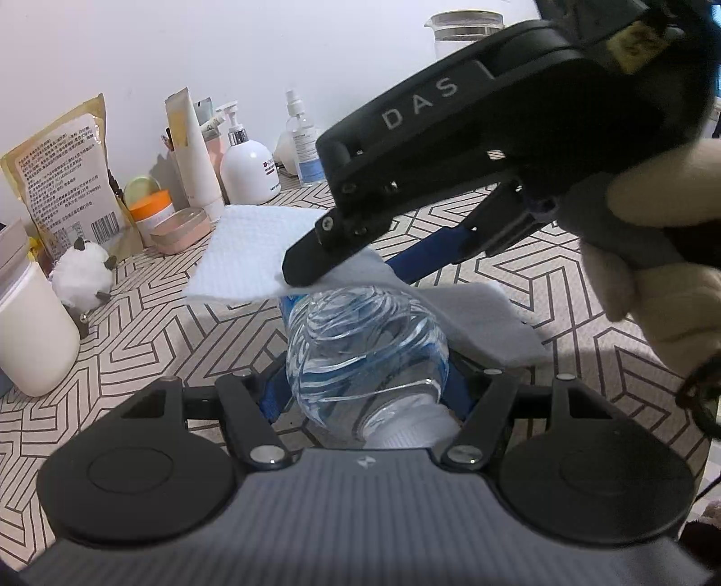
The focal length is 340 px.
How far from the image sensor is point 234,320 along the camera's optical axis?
0.757ft

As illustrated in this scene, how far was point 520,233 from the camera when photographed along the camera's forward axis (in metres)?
0.150

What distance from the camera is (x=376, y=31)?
56.2 cm

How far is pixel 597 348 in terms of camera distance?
0.153 metres

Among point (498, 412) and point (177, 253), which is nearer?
point (498, 412)

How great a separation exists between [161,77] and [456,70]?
573 mm

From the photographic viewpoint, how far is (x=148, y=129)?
43.0 centimetres

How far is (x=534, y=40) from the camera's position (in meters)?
0.054

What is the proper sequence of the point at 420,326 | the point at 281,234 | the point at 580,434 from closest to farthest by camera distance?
the point at 580,434 → the point at 420,326 → the point at 281,234

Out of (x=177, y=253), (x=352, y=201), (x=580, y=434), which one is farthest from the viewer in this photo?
(x=177, y=253)

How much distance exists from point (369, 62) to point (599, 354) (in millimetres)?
672

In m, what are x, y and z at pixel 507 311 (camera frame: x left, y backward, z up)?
(-0.086, -0.190, -0.018)

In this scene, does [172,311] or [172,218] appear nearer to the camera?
[172,311]

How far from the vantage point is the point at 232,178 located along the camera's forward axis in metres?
0.403

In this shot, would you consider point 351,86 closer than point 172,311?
No

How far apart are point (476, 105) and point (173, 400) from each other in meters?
0.101

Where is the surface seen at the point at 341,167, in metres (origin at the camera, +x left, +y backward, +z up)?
(0.006, -0.080, 0.028)

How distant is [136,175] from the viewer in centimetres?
44.8

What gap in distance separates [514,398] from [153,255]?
428 millimetres

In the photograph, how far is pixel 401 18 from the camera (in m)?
0.568

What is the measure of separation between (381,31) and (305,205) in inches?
18.98

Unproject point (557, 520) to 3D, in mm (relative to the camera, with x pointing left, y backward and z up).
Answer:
(-33, -39, -40)

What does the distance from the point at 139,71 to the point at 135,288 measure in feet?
1.240
